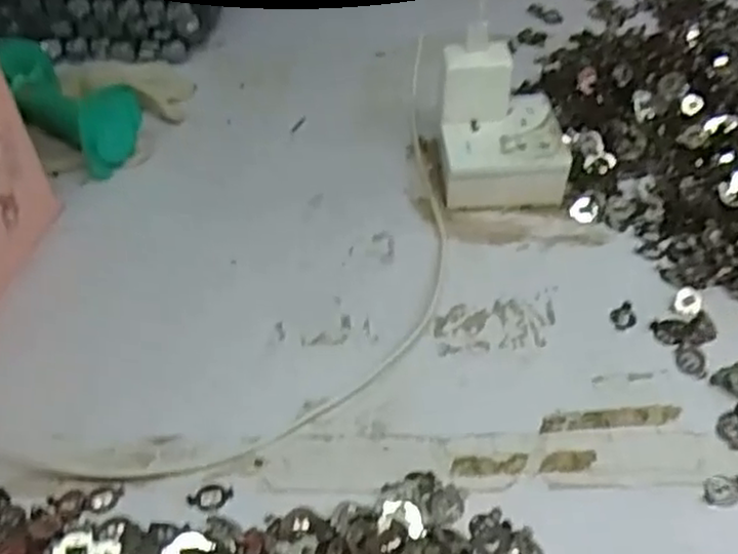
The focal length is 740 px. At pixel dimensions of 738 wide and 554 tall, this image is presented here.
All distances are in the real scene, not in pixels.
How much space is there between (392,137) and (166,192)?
0.186 metres

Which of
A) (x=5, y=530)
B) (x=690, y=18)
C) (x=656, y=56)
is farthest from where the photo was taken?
(x=690, y=18)

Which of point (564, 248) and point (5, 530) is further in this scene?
point (564, 248)

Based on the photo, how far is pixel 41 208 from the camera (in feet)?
1.724

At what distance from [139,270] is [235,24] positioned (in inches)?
13.65

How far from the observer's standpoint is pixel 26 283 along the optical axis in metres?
0.488

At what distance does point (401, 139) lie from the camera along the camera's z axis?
606 mm

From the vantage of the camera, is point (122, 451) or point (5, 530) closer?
point (5, 530)

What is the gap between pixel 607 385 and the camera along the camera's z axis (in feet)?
1.417

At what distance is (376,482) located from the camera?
1.265ft

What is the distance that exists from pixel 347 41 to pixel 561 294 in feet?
1.180

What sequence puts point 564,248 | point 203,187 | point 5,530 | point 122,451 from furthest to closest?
1. point 203,187
2. point 564,248
3. point 122,451
4. point 5,530

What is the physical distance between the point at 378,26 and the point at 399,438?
45.5 cm

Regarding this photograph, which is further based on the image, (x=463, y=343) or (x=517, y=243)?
(x=517, y=243)

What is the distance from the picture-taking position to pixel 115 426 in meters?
0.413

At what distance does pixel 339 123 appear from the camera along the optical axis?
2.070 feet

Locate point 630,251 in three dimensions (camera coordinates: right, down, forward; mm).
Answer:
(182, -17, 512)

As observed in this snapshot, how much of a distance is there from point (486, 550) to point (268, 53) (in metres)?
0.515

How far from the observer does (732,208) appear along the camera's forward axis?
518 millimetres

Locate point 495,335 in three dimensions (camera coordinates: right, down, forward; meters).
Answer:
(0.079, 0.037, 0.461)

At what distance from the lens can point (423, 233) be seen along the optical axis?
0.526m

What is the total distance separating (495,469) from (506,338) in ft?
0.309

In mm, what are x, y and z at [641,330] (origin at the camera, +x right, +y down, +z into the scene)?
(170, 34, 460)
